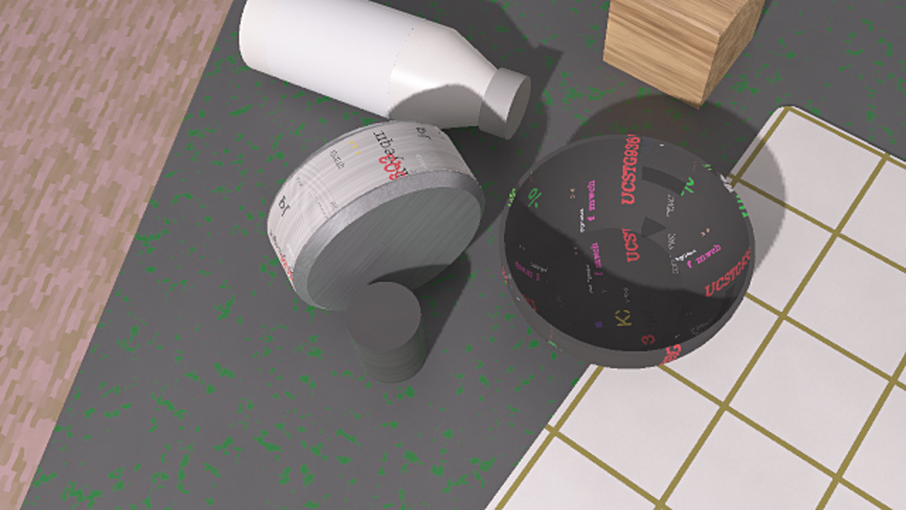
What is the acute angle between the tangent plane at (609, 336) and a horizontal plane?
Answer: 0°
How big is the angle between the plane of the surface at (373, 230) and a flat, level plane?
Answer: 90°
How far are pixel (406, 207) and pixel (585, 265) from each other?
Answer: 0.10 metres
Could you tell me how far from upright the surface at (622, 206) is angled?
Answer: 36°
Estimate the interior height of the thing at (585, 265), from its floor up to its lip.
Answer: 0.04 metres
